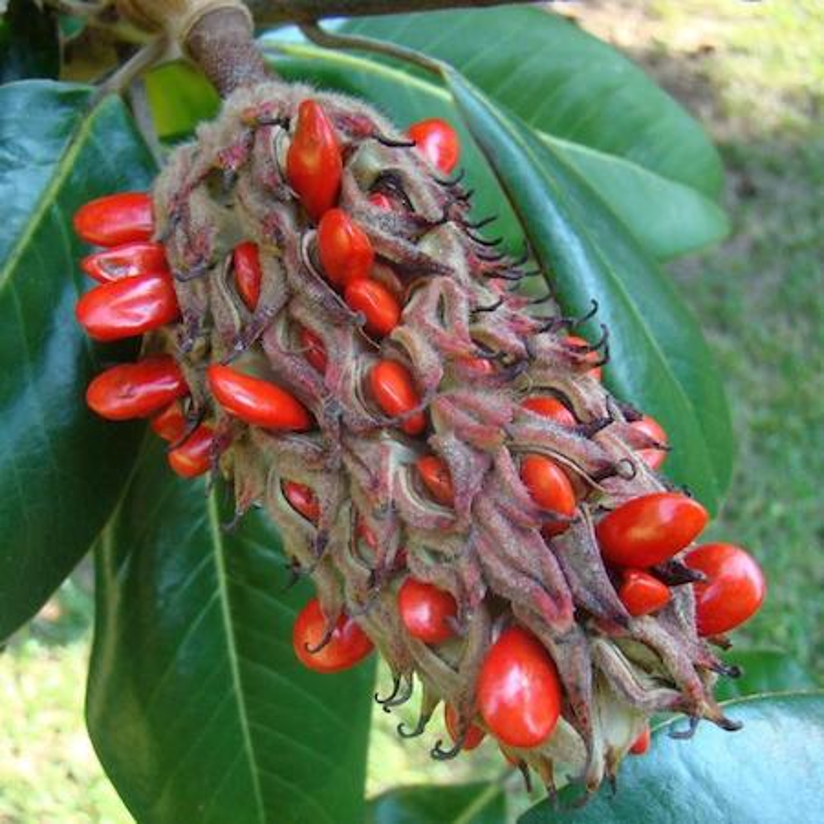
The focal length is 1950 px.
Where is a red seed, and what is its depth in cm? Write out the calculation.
Location: (519, 689)
Endpoints: (513, 627), (524, 748)
Span in pixels = √((524 − 513)² + (748 − 627)²) = 121 px
True span ≈ 1.2 cm
Depth = focal length × true span ÷ span in pixels = 1950 × 1.2 ÷ 121 = 19.3 cm
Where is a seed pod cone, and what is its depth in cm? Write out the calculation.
Location: (458, 429)
Endpoints: (211, 127), (634, 737)
Span in pixels = √((634 − 211)² + (737 − 127)²) = 742 px
True span ≈ 7.9 cm
Depth = focal length × true span ÷ span in pixels = 1950 × 7.9 ÷ 742 = 20.8 cm
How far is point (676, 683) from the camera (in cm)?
19.4
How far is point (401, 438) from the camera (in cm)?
20.6
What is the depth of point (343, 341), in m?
0.21
